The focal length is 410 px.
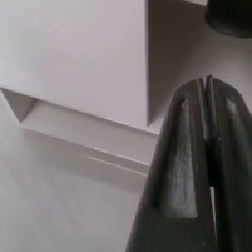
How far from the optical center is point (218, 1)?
1.394ft

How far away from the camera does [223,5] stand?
423 mm

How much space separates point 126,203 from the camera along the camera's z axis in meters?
0.695

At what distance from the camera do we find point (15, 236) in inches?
27.43
